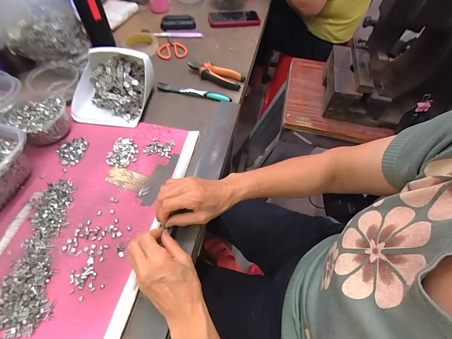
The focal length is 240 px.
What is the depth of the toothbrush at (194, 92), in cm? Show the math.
Opposite edges: (156, 86), (231, 99)
True span parallel to the image plane ≈ 18.6 cm
Apparent span = √((231 - 156)² + (99 - 86)²) = 76 px
Depth = focal length · true span / apparent span = 240 · 18.6 / 76 = 58.7 cm
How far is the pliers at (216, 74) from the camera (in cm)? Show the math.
Opposite edges: (188, 63), (244, 81)
True span parallel to the image plane ≈ 15.3 cm
Apparent span = √((244 - 188)² + (81 - 63)²) = 59 px
Depth = focal length · true span / apparent span = 240 · 15.3 / 59 = 62.2 cm
